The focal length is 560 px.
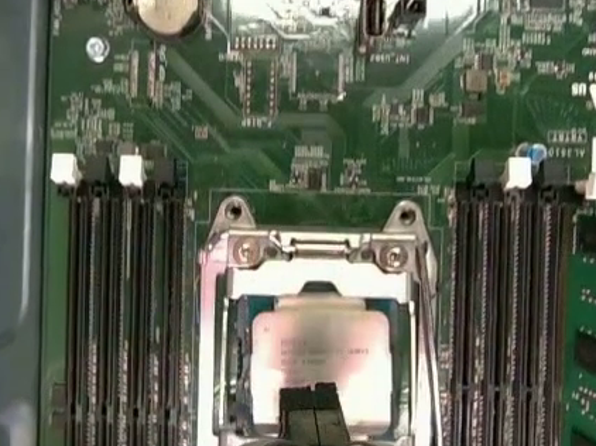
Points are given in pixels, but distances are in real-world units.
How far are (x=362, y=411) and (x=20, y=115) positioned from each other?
13.9cm

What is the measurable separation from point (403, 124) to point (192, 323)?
9.3 centimetres

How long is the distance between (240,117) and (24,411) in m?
0.116

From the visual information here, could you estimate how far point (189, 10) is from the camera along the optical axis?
0.562 ft

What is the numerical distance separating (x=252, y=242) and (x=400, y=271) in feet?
0.155

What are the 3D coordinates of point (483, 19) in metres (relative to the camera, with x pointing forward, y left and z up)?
(0.179, -0.060, 0.066)

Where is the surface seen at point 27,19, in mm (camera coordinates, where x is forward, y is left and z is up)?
(167, 84, 64)

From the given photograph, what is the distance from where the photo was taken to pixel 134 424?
0.604ft

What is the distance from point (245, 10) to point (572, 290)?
135 millimetres

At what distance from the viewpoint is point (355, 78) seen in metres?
0.180

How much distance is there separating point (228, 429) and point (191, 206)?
7.1 cm

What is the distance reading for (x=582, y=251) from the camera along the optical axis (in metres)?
0.170

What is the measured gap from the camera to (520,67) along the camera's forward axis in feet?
0.592

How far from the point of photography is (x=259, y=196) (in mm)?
182

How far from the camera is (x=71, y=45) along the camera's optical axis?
0.177 m

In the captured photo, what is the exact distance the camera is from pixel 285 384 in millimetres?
177

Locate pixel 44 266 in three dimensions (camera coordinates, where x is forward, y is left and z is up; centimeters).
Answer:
(18.0, 8.2, -1.4)

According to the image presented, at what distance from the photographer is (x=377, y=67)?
0.590ft
